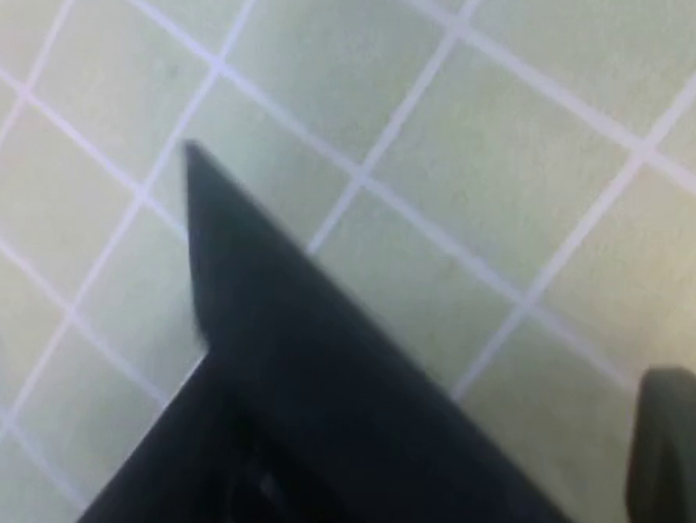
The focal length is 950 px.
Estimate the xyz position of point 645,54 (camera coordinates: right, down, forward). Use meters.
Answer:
(0.059, -0.041, 0.189)

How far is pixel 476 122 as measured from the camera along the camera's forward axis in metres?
0.204

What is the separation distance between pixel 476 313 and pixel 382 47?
63 millimetres

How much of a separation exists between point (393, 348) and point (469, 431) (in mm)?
24

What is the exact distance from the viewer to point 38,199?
25.8cm

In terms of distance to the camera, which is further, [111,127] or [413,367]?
[111,127]

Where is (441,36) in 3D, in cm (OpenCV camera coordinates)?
(2.0, -4.9, 20.7)

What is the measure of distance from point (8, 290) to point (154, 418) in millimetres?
58

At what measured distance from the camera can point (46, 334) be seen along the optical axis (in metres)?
0.258

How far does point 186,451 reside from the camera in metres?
0.219

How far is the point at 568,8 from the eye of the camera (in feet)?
0.640

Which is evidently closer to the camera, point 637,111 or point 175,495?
point 637,111

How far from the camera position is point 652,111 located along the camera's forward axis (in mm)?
188

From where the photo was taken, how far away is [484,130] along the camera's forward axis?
20.4cm

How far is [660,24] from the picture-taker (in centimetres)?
18.7

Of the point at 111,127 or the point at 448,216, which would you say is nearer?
the point at 448,216
